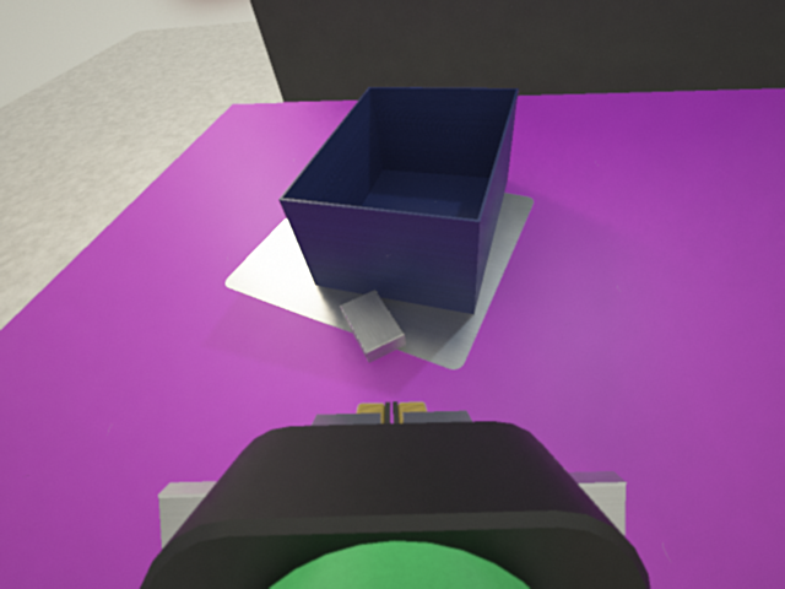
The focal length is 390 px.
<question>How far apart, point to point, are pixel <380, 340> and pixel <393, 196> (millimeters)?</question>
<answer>214</answer>
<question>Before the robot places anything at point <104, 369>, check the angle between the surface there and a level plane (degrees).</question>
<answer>0</answer>
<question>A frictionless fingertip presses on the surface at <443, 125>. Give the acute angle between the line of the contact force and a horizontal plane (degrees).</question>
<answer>0</answer>
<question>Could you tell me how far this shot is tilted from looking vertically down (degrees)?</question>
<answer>41</answer>
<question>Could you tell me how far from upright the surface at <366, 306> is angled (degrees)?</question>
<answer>90</answer>
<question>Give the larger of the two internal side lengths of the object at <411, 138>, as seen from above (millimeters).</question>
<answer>202</answer>
